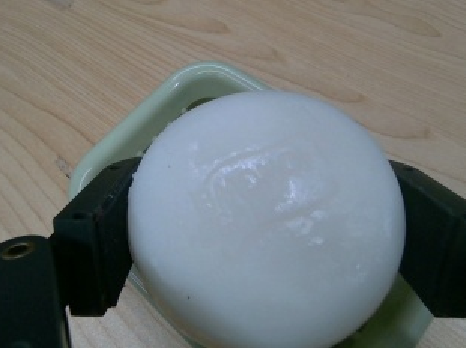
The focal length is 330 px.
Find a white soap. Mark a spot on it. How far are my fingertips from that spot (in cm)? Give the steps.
Where the fingertips would meet: pixel (255, 186), depth: about 11.2 cm
White soap: pixel (266, 213), depth: about 7.0 cm
Forward = object depth - fingertip depth = 7.0 - 11.2 = -4.2 cm
Right of the fingertips: about -0.1 cm
Down from the fingertips: about 0.3 cm
Total distance = sqrt(forward^2 + right^2 + down^2) = sqrt((-4.2)^2 + (-0.1)^2 + 0.3^2) = 4.2 cm
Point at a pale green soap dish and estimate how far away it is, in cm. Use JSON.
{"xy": [205, 81], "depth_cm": 13.5}
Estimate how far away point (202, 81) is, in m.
0.135
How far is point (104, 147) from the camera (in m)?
0.124
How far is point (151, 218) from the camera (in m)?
0.073
